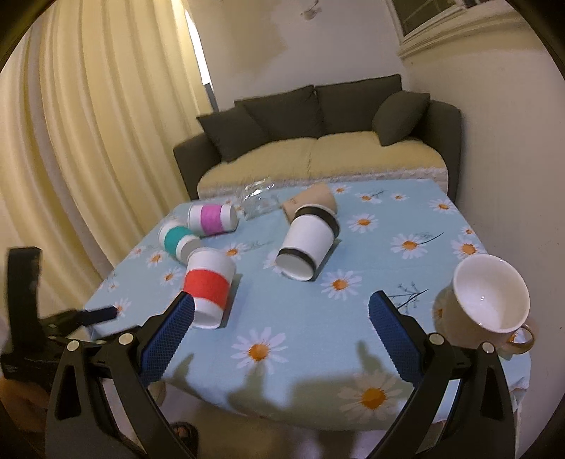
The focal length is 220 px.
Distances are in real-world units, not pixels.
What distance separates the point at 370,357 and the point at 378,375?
2.3 centimetres

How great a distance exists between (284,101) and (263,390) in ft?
4.469

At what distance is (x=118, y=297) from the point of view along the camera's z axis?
34.8 cm

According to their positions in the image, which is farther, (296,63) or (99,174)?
(296,63)

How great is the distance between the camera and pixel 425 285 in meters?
0.227

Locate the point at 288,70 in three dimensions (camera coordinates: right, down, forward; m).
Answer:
(0.059, -1.103, 1.151)

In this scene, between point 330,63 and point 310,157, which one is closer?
point 310,157

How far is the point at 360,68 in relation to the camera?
1.016m

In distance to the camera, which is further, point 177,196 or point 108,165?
point 177,196

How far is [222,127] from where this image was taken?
1.029 m

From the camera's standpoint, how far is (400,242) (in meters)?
0.305

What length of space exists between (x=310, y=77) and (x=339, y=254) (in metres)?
1.356

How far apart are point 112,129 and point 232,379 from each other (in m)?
1.151

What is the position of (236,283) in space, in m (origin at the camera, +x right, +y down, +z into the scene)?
(-0.067, 0.075, 0.322)

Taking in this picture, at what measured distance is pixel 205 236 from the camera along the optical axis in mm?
464

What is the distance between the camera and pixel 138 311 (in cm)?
30.6

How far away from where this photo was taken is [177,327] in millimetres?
88

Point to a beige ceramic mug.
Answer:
(488,300)
